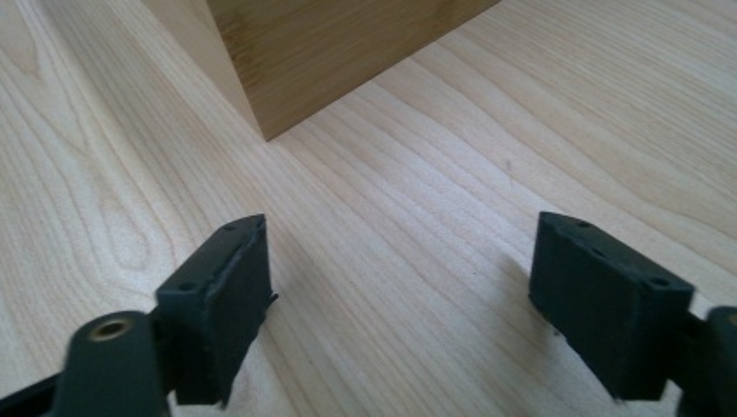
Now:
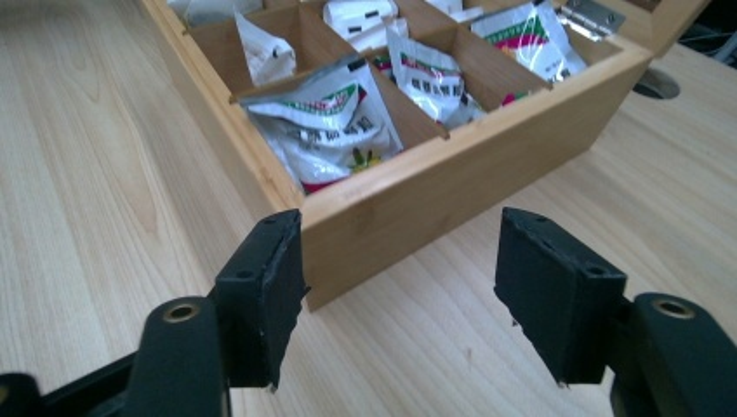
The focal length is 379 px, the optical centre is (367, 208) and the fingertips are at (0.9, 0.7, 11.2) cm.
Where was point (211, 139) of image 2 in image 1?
out of view
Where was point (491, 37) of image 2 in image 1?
out of view
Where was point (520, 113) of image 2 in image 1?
out of view
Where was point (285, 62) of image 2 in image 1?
out of view
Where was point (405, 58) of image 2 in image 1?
out of view
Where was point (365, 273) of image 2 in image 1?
[342, 88]
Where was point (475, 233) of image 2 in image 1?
[495, 23]
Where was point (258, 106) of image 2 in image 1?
out of view
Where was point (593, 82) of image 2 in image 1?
out of view
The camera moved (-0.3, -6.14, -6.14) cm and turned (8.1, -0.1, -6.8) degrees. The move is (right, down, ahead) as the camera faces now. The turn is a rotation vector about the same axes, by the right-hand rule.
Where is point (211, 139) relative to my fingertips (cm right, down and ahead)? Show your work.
In image 1: out of view, so can't triangulate
Estimated depth ≈ 24.7 cm
Right of the camera = (x - centre x) * depth / focal length = (211 - 367) * 24.7 / 379 = -10.2 cm
Down from the camera = (y - centre y) * depth / focal length = (139 - 208) * 24.7 / 379 = -4.5 cm
Offset = (right, down, depth) - fingertips = (-10.2, -4.5, 24.7) - (0.9, 0.7, 11.2) = (-11.1, -5.2, 13.5) cm
Would the fingertips close on that exact spot? no
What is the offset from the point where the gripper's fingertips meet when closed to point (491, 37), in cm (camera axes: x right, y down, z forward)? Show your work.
In image 1: out of view, so can't triangulate
Estimated depth ≈ 23.0 cm
Right of the camera = (x - centre x) * depth / focal length = (491 - 367) * 23.0 / 379 = 7.5 cm
Down from the camera = (y - centre y) * depth / focal length = (37 - 208) * 23.0 / 379 = -10.4 cm
Offset = (right, down, depth) - fingertips = (7.5, -10.4, 23.0) - (0.9, 0.7, 11.2) = (6.6, -11.1, 11.8) cm
Would the fingertips close on that exact spot? no
